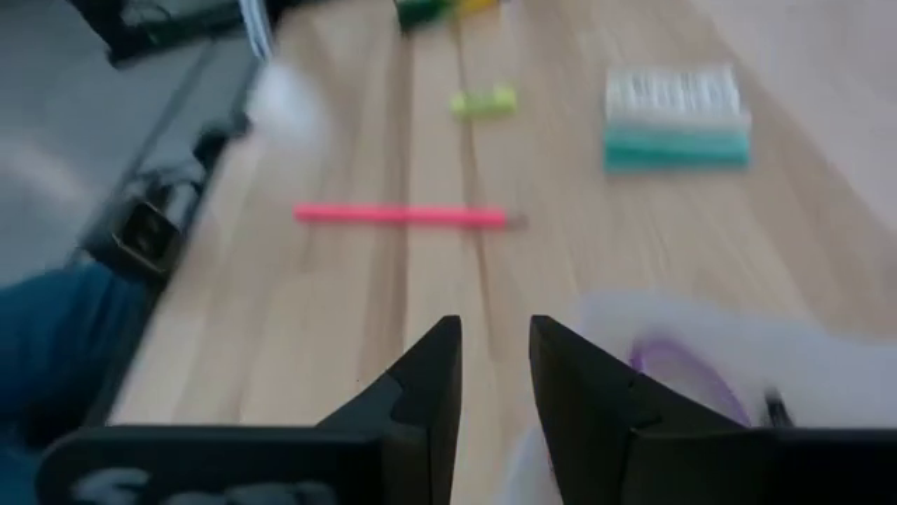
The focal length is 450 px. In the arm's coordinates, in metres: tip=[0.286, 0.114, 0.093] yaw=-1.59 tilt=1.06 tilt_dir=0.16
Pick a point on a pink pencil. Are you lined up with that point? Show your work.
Pink pencil: at (381, 215)
Going straight down, the gripper lands at: (555, 454)
Error right in the image ≈ -0.092 m
Error up in the image ≈ 0.158 m
Image right, in the arm's axes = (cos(yaw), sin(yaw)) = (cos(-1.59), sin(-1.59)) = (-0.019, -1.000)
Image up, in the arm's axes = (-sin(yaw), cos(yaw)) = (1.000, -0.019)
Move = error right · image right + error up · image up = -0.092 · (-0.019, -1.000) + 0.158 · (1.000, -0.019) = (0.160, 0.089) m
New position = tip + move = (0.286, 0.114) + (0.160, 0.089) = (0.446, 0.203) m
Length of the move = √(0.160² + 0.089²) = 0.183 m
Lined up (within 0.02 m)? 0.183 ≥ 0.02, so no
